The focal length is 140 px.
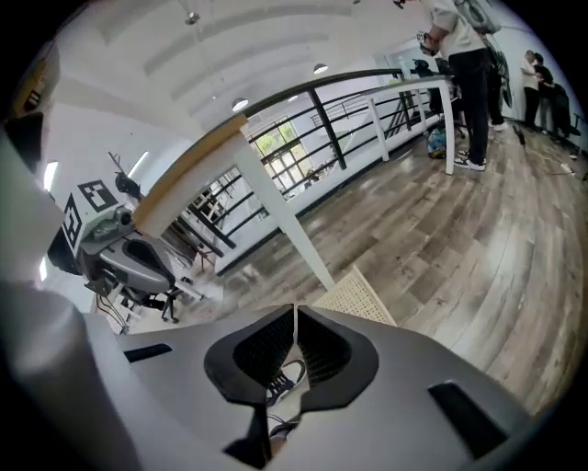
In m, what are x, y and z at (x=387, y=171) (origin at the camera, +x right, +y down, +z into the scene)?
(0.886, -0.626, 1.113)

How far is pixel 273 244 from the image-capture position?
3.937 ft

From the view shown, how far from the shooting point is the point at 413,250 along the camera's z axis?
0.57 metres

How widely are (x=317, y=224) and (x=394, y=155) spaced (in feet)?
4.28

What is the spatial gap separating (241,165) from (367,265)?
695 millimetres

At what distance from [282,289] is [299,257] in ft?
0.81

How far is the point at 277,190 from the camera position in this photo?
0.34 m

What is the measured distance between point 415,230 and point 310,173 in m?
1.01

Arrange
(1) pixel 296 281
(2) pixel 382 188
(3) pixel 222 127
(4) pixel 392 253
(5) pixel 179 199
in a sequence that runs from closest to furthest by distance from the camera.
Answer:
(3) pixel 222 127 → (5) pixel 179 199 → (4) pixel 392 253 → (1) pixel 296 281 → (2) pixel 382 188

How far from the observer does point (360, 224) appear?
2.831 ft

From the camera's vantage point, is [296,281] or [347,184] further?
[347,184]

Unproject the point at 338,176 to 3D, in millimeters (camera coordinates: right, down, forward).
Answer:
(449, -622, 1317)

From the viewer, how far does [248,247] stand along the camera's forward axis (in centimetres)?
122.9

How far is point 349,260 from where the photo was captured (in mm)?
733

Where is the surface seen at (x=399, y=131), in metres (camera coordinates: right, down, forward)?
(1.514, -1.534, 1.430)

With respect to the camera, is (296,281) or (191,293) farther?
(191,293)

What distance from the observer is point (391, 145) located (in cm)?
126.8

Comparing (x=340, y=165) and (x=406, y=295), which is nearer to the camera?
(x=406, y=295)

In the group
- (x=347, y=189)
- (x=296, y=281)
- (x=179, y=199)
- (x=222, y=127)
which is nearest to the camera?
(x=222, y=127)

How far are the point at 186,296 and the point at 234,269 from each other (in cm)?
88.1

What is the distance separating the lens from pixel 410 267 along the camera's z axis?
53.0 centimetres

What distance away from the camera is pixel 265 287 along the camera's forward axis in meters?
0.91

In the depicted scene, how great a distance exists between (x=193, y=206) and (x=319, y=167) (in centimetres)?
118.9
